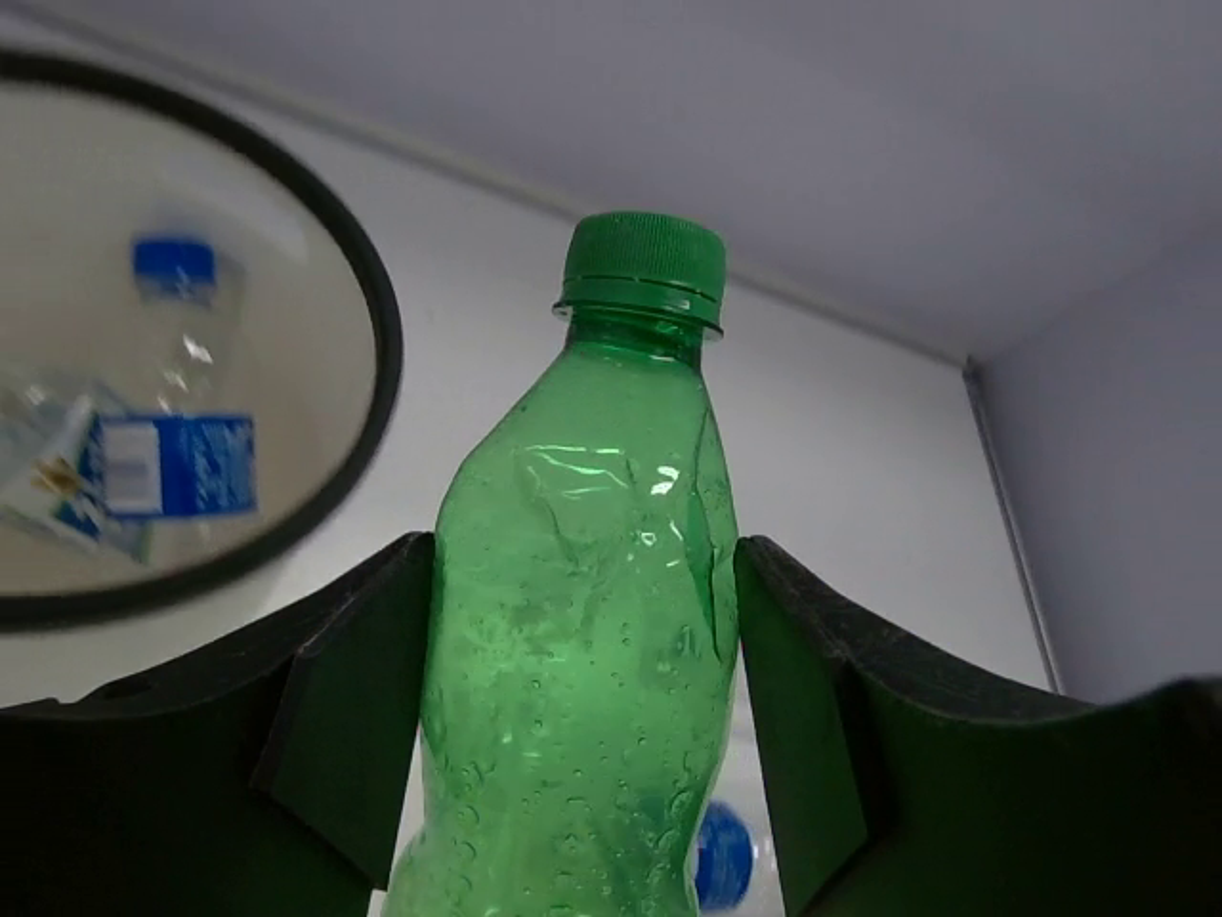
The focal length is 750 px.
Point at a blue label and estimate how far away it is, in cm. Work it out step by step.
Position in the image: (172, 467)
Edge pixels: (175, 415), (175, 516)
Apparent size = 516 - 415 = 101 px
Actual size ≈ 3.9 cm
Distance = focal length × actual size / apparent size = 750 × 3.9 / 101 = 29.0 cm
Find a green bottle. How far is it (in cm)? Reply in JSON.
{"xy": [583, 639], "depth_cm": 11.5}
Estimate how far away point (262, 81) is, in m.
0.598
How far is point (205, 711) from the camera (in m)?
0.066
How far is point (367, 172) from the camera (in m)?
0.608
